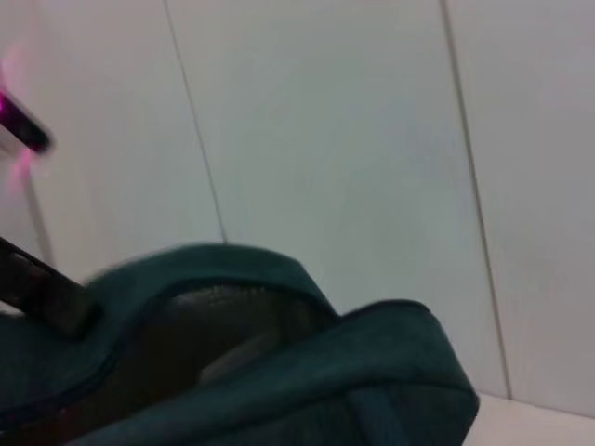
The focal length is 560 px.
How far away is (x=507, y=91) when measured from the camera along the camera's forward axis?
382mm

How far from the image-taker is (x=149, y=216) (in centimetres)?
81.6

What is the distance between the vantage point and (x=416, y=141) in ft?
1.455

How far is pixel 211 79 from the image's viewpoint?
620 millimetres

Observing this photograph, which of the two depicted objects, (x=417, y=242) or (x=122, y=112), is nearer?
(x=417, y=242)

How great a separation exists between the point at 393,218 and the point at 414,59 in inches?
5.21

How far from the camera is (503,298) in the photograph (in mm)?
427

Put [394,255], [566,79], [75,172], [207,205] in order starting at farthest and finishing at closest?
[75,172] > [207,205] > [394,255] > [566,79]

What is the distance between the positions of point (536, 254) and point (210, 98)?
1.279 ft

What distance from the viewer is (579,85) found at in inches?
13.75

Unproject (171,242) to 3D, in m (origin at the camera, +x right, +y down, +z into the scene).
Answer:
(-0.185, 0.026, 0.789)

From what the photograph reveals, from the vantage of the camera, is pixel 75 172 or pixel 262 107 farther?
pixel 75 172

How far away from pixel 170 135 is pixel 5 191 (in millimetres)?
758

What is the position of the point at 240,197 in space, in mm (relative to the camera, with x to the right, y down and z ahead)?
(-72, -31, 639)

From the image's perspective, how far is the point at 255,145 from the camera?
0.594m

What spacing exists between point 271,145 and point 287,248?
4.37 inches

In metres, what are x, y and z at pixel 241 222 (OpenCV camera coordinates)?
(-0.073, -0.002, 0.651)

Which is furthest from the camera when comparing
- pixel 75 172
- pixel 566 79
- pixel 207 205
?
pixel 75 172

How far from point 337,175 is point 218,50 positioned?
20.0cm

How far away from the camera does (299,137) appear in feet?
1.769

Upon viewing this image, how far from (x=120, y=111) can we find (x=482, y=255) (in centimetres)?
57.1

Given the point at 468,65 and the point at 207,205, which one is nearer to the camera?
the point at 468,65

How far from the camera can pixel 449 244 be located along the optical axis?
44.8 cm
